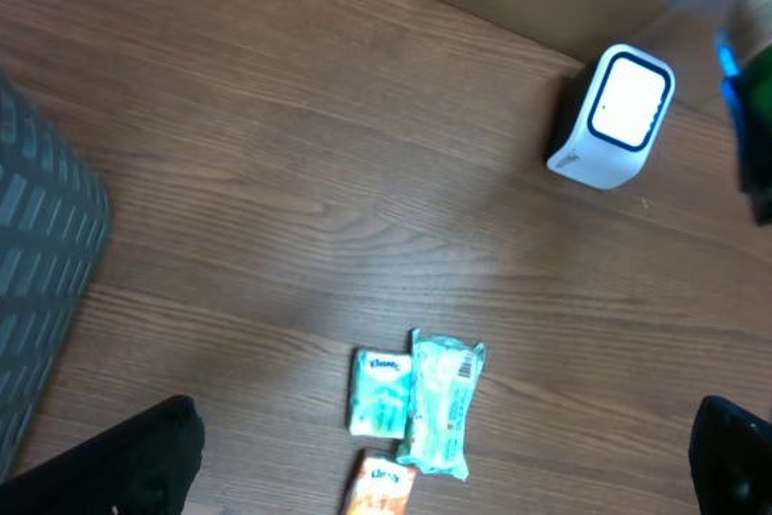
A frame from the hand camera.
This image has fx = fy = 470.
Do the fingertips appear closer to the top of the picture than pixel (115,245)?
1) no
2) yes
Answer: 1
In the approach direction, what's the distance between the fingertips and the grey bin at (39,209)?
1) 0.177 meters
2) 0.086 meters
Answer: 1
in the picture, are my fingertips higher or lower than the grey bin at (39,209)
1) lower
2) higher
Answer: 1
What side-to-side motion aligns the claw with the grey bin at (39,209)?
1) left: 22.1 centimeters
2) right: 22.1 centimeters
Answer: 1
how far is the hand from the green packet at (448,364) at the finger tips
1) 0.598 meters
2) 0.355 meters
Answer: 2
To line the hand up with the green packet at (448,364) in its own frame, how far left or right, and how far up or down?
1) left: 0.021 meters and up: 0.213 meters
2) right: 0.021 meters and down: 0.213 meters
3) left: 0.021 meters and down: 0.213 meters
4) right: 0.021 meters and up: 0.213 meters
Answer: 2
